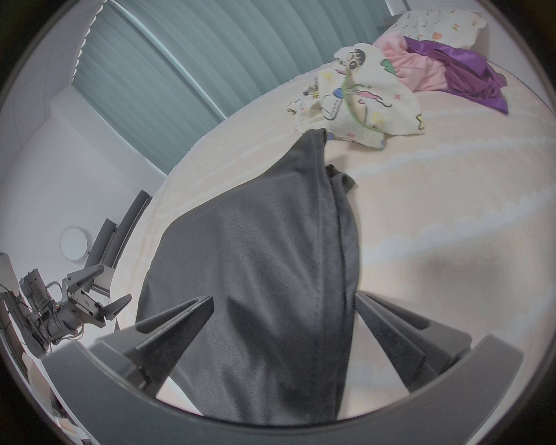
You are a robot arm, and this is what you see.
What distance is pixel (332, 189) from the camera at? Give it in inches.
Roughly 4.2 in from the viewpoint.
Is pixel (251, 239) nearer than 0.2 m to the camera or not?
Yes.
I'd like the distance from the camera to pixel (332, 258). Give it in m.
About 0.089 m.
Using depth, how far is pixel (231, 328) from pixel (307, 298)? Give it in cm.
Around 6.0 cm, point to point.
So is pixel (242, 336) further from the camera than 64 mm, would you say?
Yes.
